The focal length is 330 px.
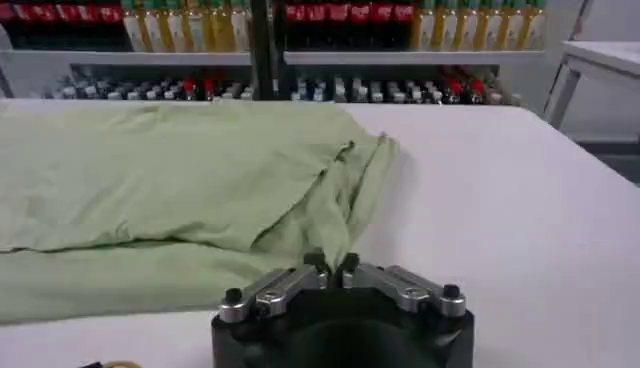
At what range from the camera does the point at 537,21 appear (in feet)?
3.474

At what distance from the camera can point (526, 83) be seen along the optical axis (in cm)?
120.4

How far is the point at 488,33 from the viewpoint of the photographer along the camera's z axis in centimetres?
107.4

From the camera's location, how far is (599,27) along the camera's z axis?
1597 millimetres

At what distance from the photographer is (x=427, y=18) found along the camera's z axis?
3.339 feet

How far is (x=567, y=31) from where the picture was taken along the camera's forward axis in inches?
39.39

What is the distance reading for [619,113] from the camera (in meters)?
1.935
